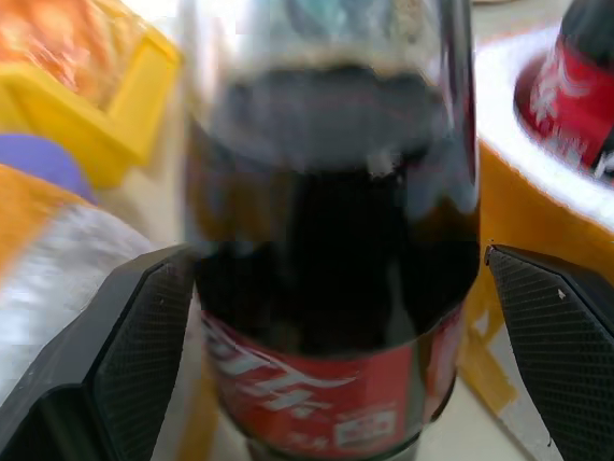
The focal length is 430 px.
Question: Can you tell how far the surface at (99, 352) is from the camera?
Answer: The distance from the camera to the surface at (99, 352) is 6.0 centimeters.

Question: distance from the surface at (553, 189) to the surface at (427, 352)?
Answer: A straight line from the surface at (553, 189) to the surface at (427, 352) would be 4.6 centimeters long.

Question: I'd like to know which is nearer the camera: the surface at (589, 0) or the surface at (87, 108).
Answer: Looking at the surface at (589, 0) and the surface at (87, 108), what sits nearer the lens is the surface at (589, 0).

Question: Compare the surface at (522, 260) with the surface at (331, 345): which one is closer to the camera?
Answer: Of the surface at (522, 260) and the surface at (331, 345), the shallower in depth is the surface at (331, 345).

Question: Where along the depth axis is the surface at (427, 352), counting from the camera?
Answer: The depth of the surface at (427, 352) is 7.8 centimeters.

Question: What depth would a depth sensor at the camera report for the surface at (553, 189)?
Answer: Seen from the camera, the surface at (553, 189) lies at a depth of 9.1 centimeters.

